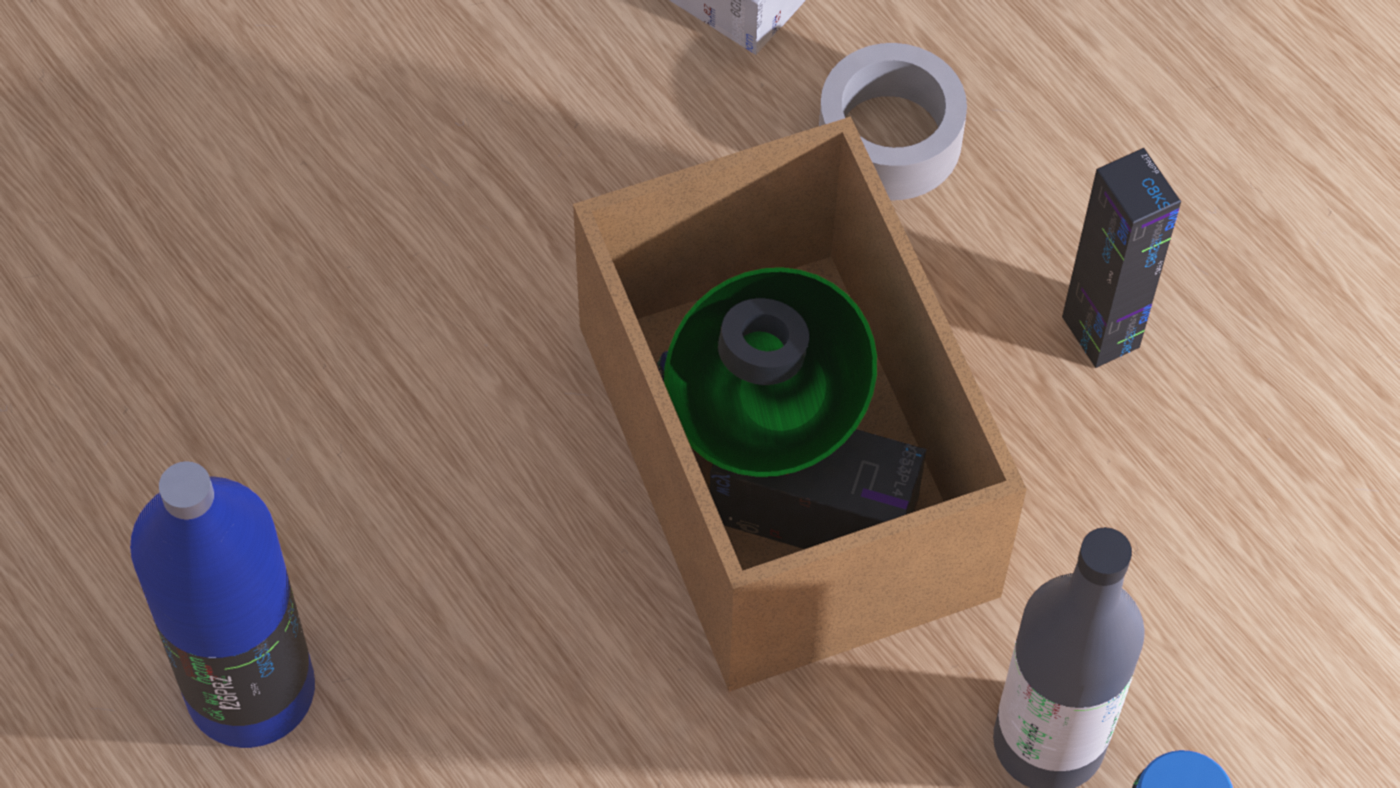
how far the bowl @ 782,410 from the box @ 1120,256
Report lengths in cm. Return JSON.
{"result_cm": 25}
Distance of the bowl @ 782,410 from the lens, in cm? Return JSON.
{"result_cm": 205}
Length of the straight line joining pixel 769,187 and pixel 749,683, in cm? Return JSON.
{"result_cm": 34}
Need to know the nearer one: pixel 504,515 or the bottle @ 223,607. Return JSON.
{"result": "bottle @ 223,607"}
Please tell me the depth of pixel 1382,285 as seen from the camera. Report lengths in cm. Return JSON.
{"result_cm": 221}
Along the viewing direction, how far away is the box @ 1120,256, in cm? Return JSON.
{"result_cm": 204}
